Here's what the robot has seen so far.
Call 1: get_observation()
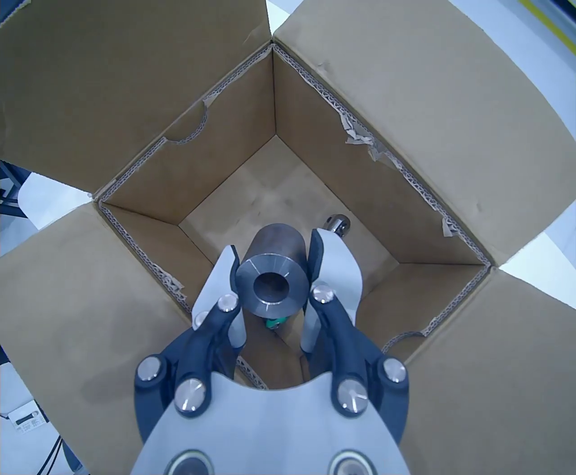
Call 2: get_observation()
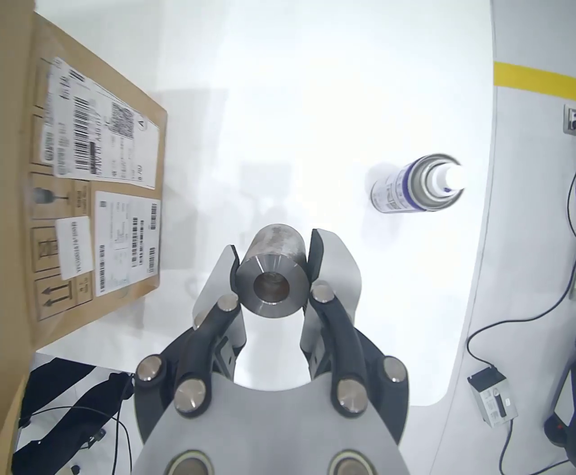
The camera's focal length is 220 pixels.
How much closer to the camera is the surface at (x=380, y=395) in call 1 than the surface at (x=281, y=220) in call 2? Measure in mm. 212 millimetres.
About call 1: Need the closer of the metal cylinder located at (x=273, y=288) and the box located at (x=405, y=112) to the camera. The metal cylinder.
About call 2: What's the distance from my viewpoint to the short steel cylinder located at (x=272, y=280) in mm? 109 millimetres.
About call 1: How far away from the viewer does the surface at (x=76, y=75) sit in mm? 116 millimetres.
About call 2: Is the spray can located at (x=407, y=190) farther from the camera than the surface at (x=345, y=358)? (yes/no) Yes.
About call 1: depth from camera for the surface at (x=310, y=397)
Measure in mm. 60 millimetres.
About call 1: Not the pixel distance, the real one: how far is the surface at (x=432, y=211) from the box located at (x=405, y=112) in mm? 92 millimetres.
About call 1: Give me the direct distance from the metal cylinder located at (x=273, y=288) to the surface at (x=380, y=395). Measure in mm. 67 millimetres.
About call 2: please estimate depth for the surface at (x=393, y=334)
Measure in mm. 281 millimetres.
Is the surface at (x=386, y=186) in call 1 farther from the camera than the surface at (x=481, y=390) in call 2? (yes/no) No.
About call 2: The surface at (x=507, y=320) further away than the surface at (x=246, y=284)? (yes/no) Yes.
